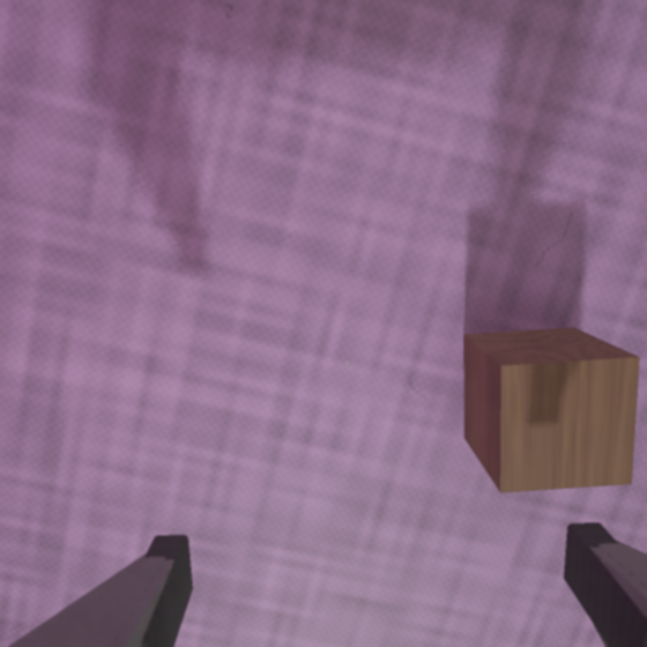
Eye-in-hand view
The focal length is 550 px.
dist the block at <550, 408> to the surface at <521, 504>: 5.4cm.
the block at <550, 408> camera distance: 12.7cm.
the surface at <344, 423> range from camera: 16.0cm.
